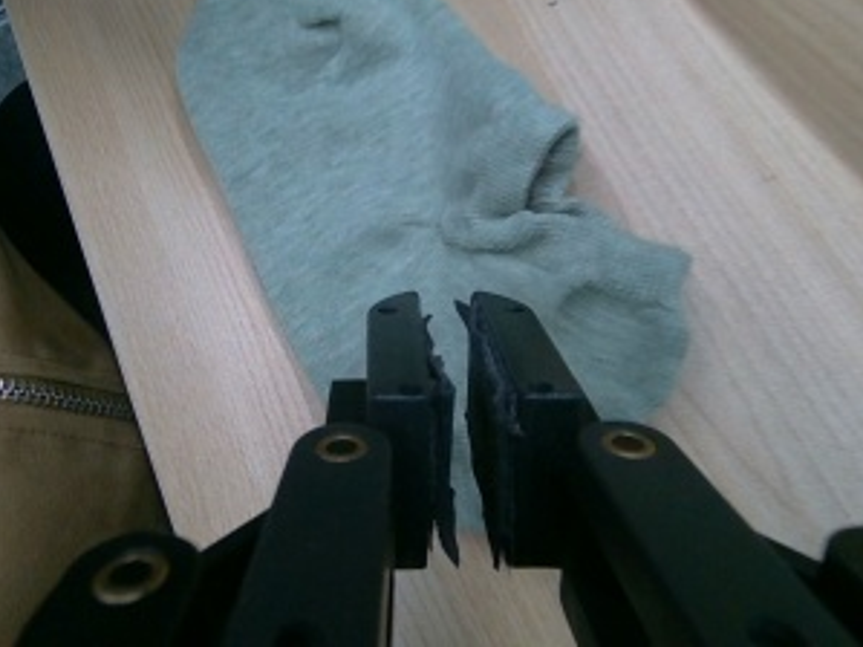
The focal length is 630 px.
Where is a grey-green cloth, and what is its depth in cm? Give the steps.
Location: (391, 148)
Edge pixels: (281, 314), (541, 98)
Apparent size = √((541 - 281)² + (314 - 98)²) = 338 px
Actual size ≈ 8.0 cm
Depth = focal length · actual size / apparent size = 630 · 8.0 / 338 = 14.9 cm
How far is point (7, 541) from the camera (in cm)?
16.7
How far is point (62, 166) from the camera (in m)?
0.185
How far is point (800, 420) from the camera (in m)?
0.128
